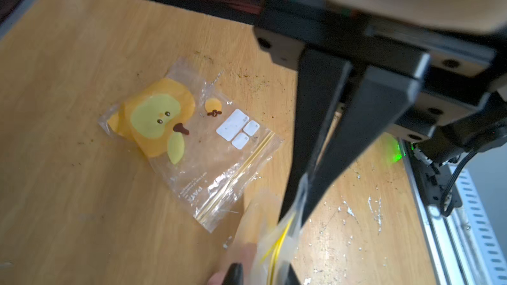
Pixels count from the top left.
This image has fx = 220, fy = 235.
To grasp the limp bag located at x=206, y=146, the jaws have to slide left.
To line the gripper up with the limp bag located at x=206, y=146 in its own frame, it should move 78 mm to the left and 53 mm down.
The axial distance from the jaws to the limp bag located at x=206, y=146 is 235 mm.
